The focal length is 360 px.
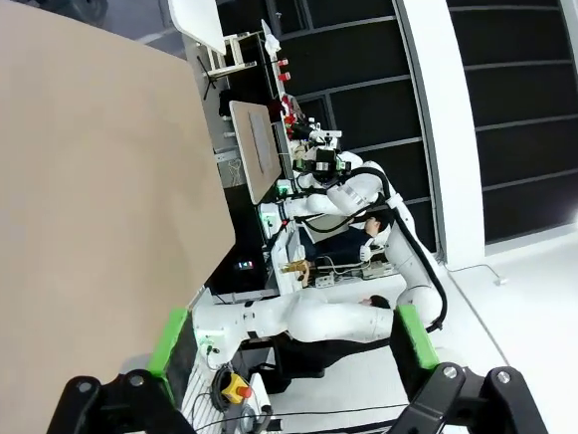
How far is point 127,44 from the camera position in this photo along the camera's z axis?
2.150ft

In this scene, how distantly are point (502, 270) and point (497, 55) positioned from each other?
314.1cm

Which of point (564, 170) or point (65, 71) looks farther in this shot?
point (564, 170)

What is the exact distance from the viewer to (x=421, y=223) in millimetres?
5158

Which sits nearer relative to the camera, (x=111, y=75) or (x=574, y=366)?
(x=111, y=75)

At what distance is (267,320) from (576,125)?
6220mm

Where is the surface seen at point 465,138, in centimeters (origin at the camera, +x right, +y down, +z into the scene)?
(244.7, -108.8, 452.4)

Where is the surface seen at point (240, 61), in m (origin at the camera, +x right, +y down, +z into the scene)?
(-0.555, -1.757, 3.788)

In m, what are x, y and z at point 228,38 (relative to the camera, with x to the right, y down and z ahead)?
(-0.711, -2.075, 3.801)

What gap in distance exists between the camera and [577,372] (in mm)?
2226

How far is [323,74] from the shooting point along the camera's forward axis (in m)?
4.745

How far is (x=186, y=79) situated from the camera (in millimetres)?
978

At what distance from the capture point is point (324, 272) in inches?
203.12

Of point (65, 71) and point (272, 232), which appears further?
point (272, 232)

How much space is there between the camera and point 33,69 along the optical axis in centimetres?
37.9

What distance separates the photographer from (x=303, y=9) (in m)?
4.516

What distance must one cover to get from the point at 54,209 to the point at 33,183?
4.9 cm

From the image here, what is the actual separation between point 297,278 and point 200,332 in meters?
1.588

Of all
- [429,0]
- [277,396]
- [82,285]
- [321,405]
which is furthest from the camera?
[429,0]

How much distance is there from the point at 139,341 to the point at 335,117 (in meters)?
4.708

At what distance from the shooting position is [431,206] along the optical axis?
5.071m

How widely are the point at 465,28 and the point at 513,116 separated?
4.943 ft

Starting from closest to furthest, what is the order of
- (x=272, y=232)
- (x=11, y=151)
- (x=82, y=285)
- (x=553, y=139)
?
1. (x=11, y=151)
2. (x=82, y=285)
3. (x=272, y=232)
4. (x=553, y=139)
